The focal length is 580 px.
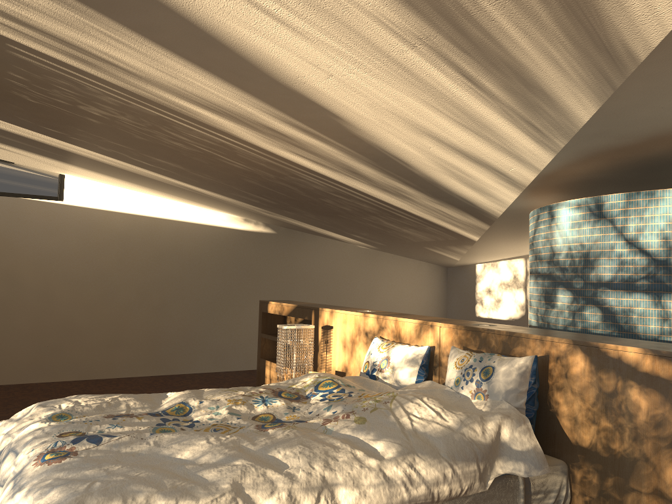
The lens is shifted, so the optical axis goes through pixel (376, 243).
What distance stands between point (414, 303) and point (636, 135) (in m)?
6.07

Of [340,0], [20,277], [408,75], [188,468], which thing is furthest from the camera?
[20,277]

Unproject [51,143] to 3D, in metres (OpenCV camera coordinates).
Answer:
(-2.85, -0.88, 5.09)

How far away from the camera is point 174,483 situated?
1722 millimetres

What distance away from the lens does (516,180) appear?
396 cm

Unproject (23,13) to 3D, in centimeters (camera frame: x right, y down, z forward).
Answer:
(-160, -104, 263)

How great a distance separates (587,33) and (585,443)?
63.7 inches

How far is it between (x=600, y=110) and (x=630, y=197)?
74 centimetres

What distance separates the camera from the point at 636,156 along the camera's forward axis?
342 cm

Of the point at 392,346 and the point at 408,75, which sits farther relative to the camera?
the point at 392,346

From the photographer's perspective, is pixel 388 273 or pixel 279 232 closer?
pixel 279 232

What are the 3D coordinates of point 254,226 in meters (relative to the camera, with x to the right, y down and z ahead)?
(-1.60, -0.22, 7.58)

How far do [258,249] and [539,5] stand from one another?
20.0 feet

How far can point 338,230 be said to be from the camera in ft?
24.0

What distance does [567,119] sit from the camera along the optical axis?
112 inches

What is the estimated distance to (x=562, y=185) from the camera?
4.06m

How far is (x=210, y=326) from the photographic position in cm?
723

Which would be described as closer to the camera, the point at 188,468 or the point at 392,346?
the point at 188,468

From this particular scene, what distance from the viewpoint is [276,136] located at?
3.86m

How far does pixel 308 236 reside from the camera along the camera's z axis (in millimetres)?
7975

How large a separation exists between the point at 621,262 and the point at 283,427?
6.77 ft

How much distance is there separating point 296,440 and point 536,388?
106cm

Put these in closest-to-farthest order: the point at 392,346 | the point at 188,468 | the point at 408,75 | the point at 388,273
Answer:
the point at 188,468
the point at 408,75
the point at 392,346
the point at 388,273
